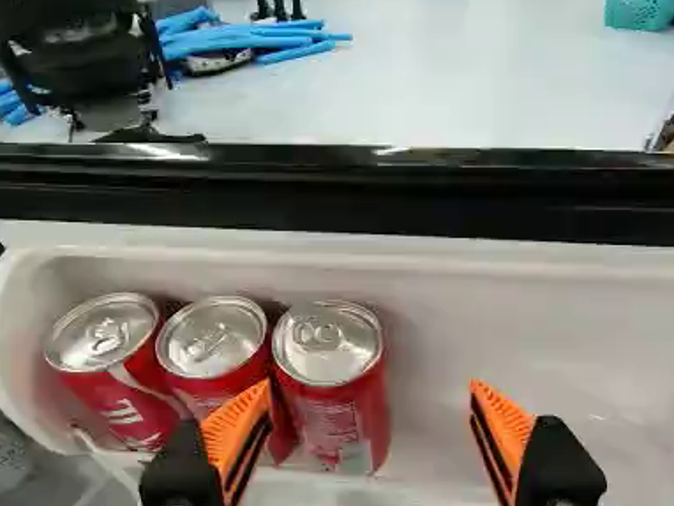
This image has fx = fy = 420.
If we cropped this photo down to only its left half, would the fridge near 669,302 still be in it?
no

Would a gripper entering from the left border of the photo reach the turquoise basket near 641,2 sooner than one entering from the right border?
no

On which side should I place a label so it stays clear of the outermost can near 214,344, left or right?
right

If you stuck a marker halfway between the outermost can near 214,344 and the red metal can near 327,344, which side of the marker would the outermost can near 214,344 be on, right or left?
left

